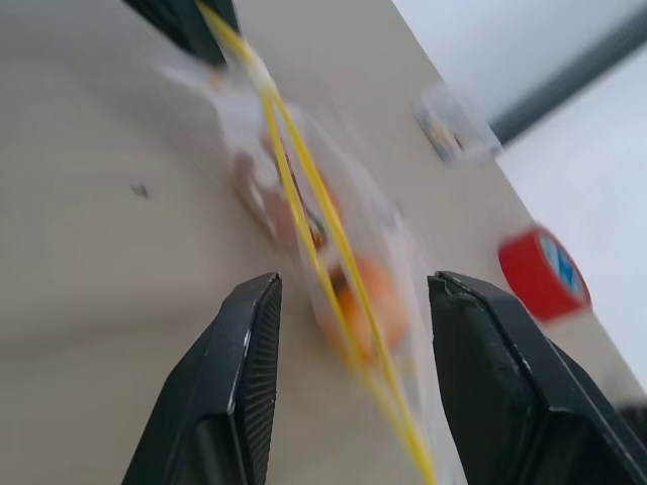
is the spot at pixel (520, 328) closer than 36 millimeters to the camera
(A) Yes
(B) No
(B) No
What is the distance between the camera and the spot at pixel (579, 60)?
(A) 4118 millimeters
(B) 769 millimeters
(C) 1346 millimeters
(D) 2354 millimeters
(B) 769 millimeters
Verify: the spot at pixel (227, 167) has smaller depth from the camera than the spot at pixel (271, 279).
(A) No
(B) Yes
(A) No
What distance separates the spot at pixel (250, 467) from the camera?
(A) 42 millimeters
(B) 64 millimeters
(B) 64 millimeters
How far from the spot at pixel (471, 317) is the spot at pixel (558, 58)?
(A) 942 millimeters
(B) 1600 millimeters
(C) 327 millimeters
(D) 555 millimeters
(A) 942 millimeters
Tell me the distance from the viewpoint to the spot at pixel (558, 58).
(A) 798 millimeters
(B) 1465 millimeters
(A) 798 millimeters
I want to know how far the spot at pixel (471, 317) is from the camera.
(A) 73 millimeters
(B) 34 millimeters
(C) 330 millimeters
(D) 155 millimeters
(A) 73 millimeters
